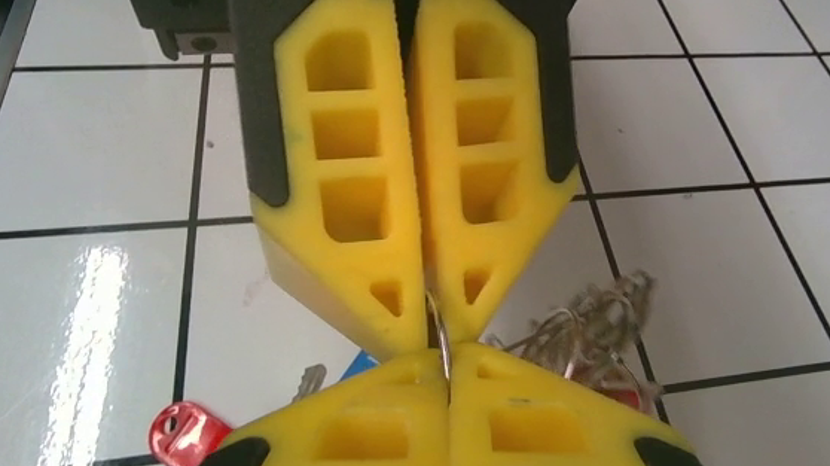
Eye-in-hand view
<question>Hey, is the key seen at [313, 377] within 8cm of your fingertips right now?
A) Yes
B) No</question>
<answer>B</answer>
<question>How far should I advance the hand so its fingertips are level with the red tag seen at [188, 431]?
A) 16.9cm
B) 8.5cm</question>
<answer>B</answer>
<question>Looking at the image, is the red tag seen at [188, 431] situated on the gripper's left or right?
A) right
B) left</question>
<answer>B</answer>
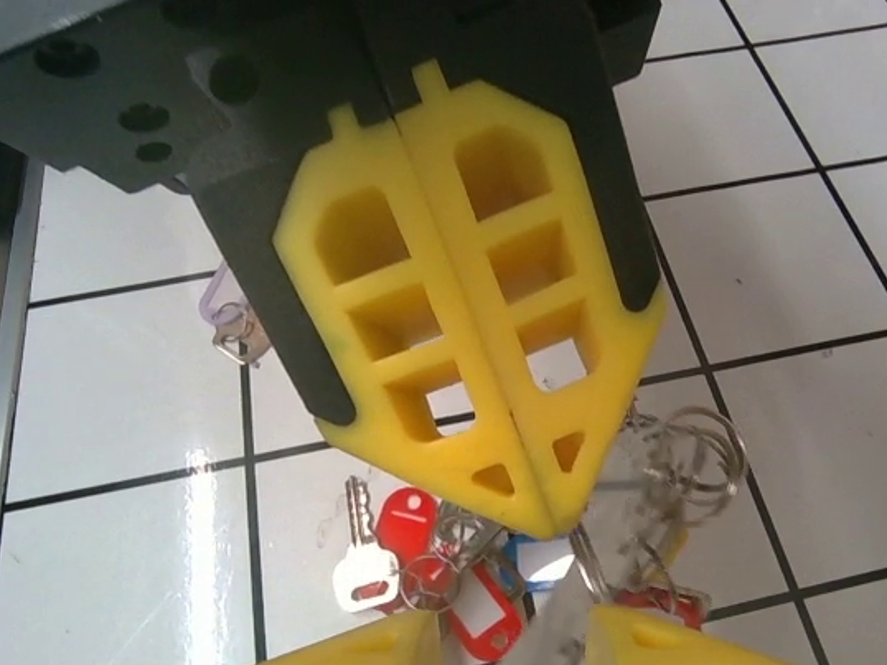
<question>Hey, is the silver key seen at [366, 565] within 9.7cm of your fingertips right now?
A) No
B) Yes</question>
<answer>A</answer>
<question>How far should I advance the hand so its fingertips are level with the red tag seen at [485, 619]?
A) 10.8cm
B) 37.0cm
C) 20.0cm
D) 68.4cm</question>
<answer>A</answer>
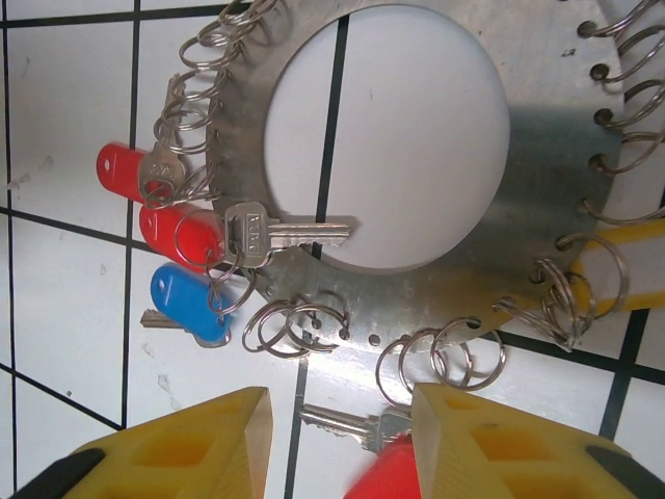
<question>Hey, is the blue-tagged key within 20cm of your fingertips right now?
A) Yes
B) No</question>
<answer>A</answer>
